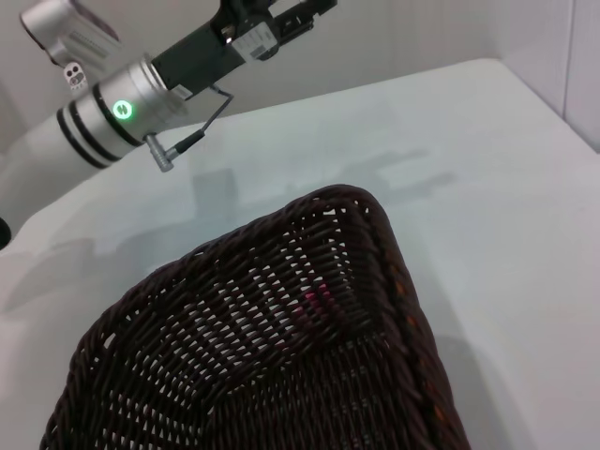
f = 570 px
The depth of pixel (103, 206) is 66.4 centimetres.
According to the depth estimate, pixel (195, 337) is 39.6 centimetres from the camera.
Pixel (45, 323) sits 51.9 centimetres from the camera.
